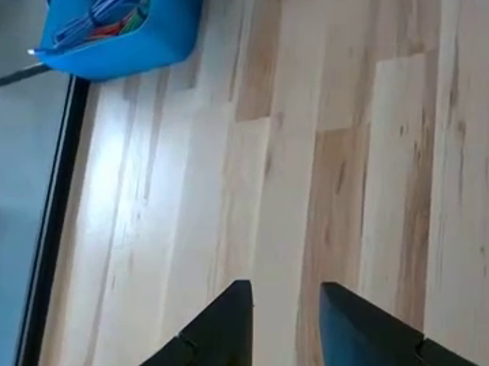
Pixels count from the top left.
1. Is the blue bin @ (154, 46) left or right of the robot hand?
Left.
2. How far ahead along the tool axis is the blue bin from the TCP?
I'd say 14.4 inches.
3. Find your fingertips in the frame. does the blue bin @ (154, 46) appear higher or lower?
The blue bin @ (154, 46) is higher in the frame.
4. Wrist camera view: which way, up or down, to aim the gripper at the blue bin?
The answer is up.
